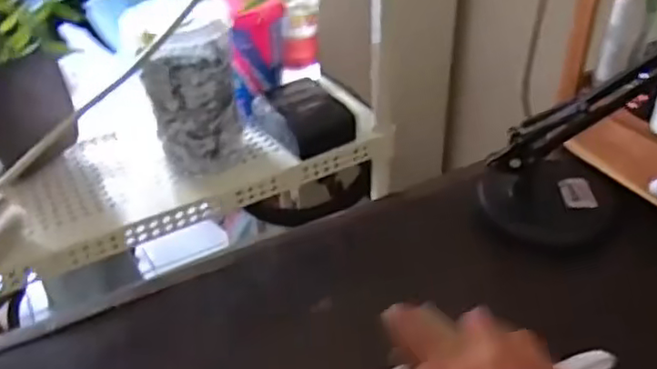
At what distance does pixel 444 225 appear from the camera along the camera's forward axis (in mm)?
688

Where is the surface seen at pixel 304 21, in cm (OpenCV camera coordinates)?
(-2.7, -18.3, 69.6)

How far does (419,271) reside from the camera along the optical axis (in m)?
0.701

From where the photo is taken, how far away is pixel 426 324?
0.498m

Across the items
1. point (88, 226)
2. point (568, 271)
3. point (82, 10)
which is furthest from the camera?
point (568, 271)

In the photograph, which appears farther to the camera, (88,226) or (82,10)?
(82,10)

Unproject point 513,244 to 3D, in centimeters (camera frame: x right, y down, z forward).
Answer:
(20.3, 6.6, 68.1)

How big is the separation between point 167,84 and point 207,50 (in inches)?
1.87

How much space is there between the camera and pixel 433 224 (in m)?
0.690

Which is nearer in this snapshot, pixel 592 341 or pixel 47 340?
pixel 47 340

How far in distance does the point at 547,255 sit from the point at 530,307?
6.1 centimetres

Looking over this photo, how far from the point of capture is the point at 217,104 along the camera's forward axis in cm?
59.4

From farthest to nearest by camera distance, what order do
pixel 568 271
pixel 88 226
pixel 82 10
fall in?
pixel 568 271 > pixel 82 10 > pixel 88 226

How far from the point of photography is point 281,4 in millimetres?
660

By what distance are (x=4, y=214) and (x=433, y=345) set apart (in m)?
0.381

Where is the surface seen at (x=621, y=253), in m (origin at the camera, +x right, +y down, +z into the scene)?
(0.314, 0.074, 0.665)

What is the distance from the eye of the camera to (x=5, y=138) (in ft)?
1.925

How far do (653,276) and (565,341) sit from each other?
0.118m

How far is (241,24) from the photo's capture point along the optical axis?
630mm

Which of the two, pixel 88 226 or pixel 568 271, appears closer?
pixel 88 226

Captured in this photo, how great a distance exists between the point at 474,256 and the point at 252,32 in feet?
1.125

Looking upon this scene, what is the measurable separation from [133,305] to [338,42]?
61.1 centimetres

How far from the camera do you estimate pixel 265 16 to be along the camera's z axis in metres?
0.646
